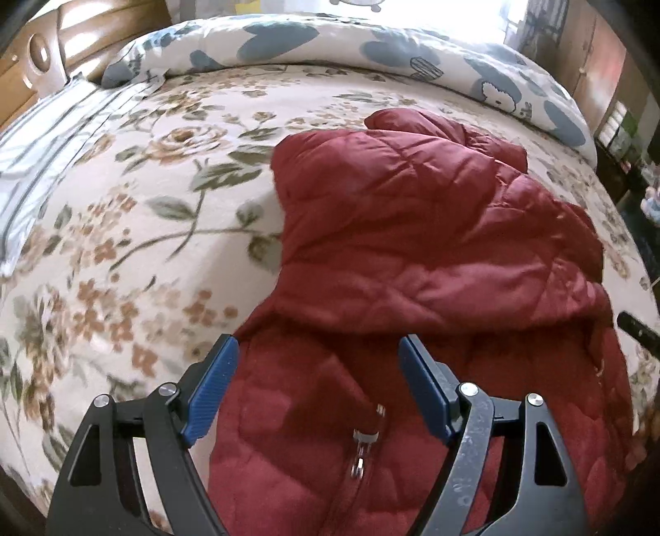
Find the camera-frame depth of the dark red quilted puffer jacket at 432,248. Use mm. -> 153
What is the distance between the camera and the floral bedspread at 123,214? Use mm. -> 241
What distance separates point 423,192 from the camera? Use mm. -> 157
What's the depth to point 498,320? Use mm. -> 129
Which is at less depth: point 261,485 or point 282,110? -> point 261,485
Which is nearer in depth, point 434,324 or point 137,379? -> point 434,324
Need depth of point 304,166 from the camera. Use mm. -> 175
